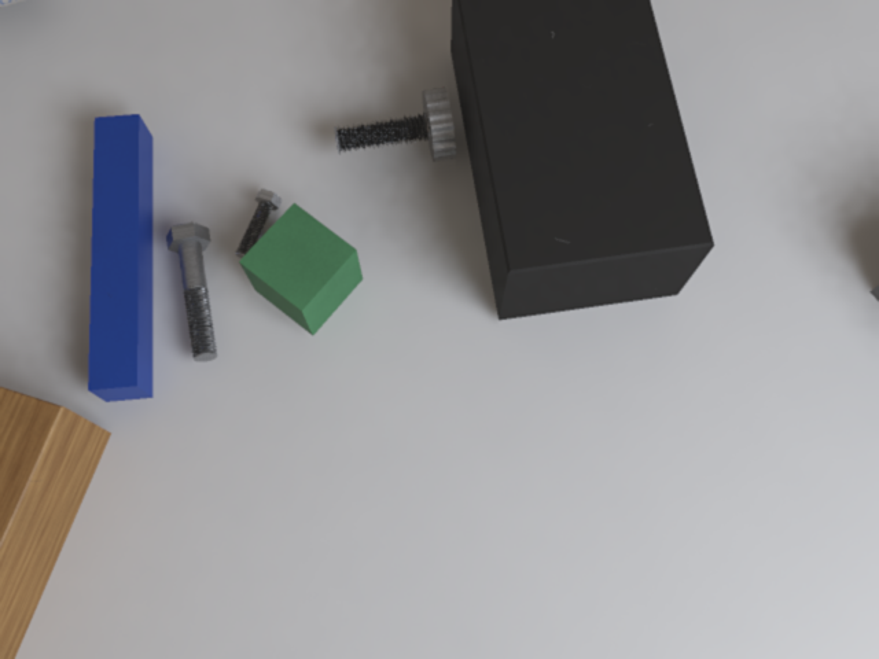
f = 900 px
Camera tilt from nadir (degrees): 18°
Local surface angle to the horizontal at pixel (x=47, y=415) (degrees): 0°
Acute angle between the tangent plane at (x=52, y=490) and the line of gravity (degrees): 0°
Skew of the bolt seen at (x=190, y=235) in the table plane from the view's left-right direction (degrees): 78°
